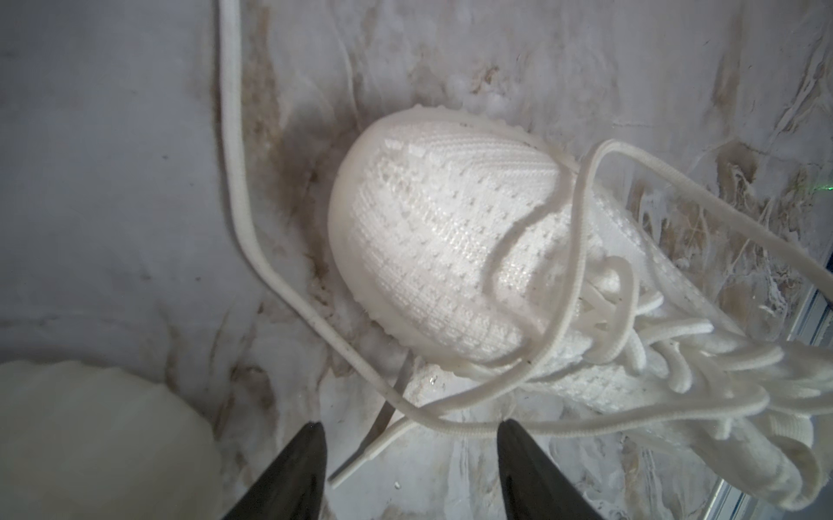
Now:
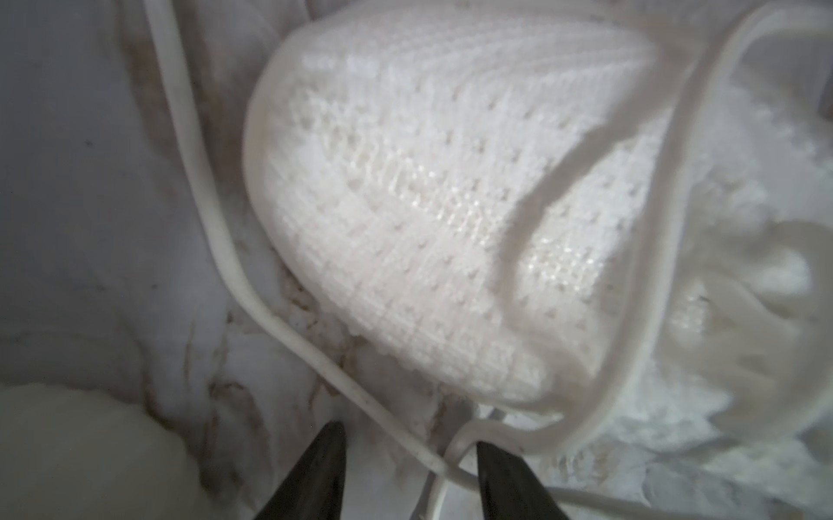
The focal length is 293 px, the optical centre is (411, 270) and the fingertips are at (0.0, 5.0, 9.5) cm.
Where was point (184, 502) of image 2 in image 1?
[201, 476]
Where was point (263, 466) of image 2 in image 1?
[268, 446]
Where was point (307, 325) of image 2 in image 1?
[325, 316]
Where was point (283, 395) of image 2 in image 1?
[296, 377]
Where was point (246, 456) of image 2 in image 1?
[253, 436]
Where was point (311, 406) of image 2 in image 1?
[318, 387]
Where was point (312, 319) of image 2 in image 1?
[329, 312]
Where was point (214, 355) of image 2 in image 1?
[241, 341]
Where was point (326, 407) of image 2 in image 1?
[330, 389]
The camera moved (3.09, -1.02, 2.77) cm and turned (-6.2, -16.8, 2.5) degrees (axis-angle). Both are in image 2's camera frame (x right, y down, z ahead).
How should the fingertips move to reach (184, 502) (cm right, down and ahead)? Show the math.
Same point in image 1: (201, 476)
Lens distortion: small
Without the rotation = (201, 476) rotated by (6.2, 16.8, -2.5) degrees = (326, 414)
Parallax in x = 326 - 184 = 142 px
Pixels from centre = 326 - 411 = -85 px
Depth = (focal length * move right - pixels from centre * move ahead) / parallax = (293 * 3.09 - (-85) * 2.77) / 142 = (905.37 - (-235.45)) / 142 = 1140.82 / 142 = 8.0 cm
Right of the camera ~ -6.3 cm
Down from the camera ~ 6.0 cm
Offset = (right, down, depth) - fingertips = (-6.3, 6.0, 8.0) - (0.0, 5.0, 9.5) = (-6.3, 1.0, -1.5) cm
Would the fingertips close on that exact spot? no
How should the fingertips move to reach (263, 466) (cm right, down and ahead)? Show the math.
Same point in image 1: (268, 446)
Lens distortion: small
Without the rotation = (268, 446) rotated by (6.2, 16.8, -2.5) degrees = (374, 396)
Parallax in x = 374 - 263 = 111 px
Pixels from centre = 374 - 411 = -37 px
Depth = (focal length * move right - pixels from centre * move ahead) / parallax = (293 * 3.09 - (-37) * 2.77) / 111 = (905.37 - (-102.49)) / 111 = 1007.86 / 111 = 9.1 cm
Right of the camera ~ -4.6 cm
Down from the camera ~ 5.7 cm
Offset = (right, down, depth) - fingertips = (-4.6, 5.7, 9.1) - (0.0, 5.0, 9.5) = (-4.6, 0.7, -0.4) cm
Would the fingertips close on that exact spot? maybe
